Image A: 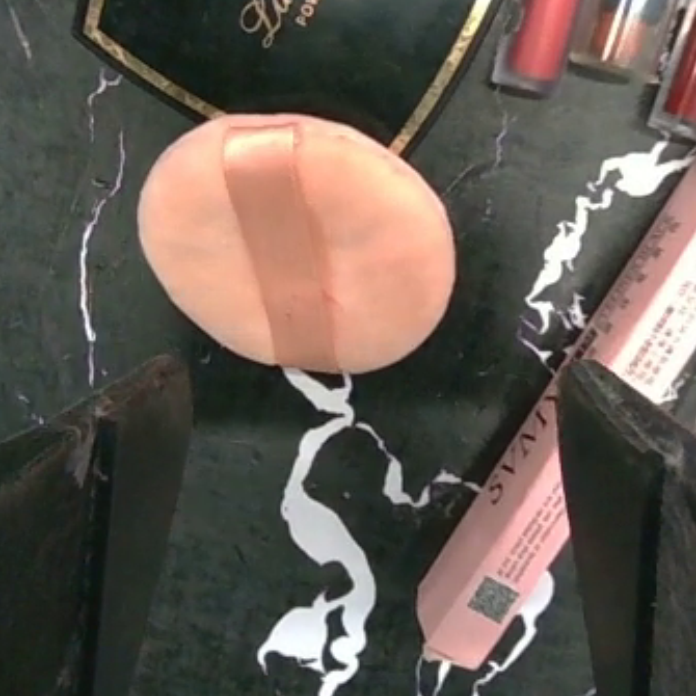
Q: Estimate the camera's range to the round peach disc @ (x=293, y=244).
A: ~157 millimetres
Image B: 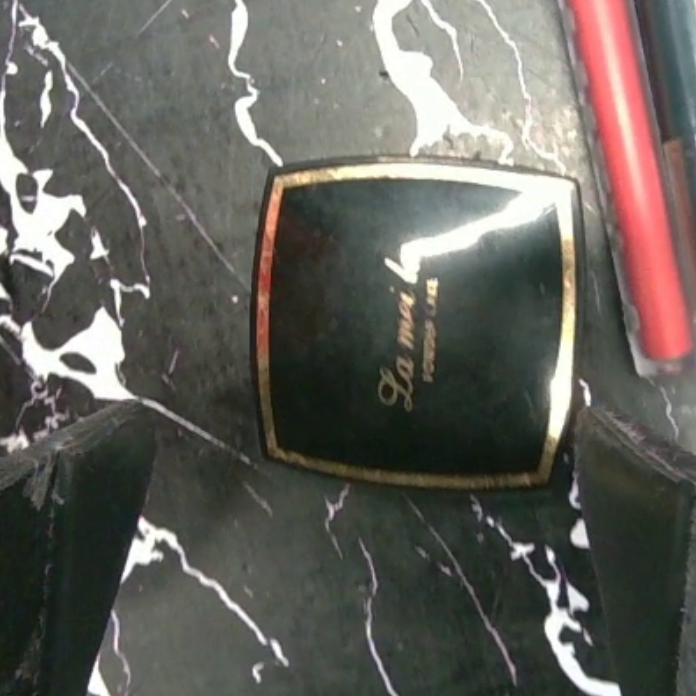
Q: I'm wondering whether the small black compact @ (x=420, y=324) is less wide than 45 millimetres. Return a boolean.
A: False
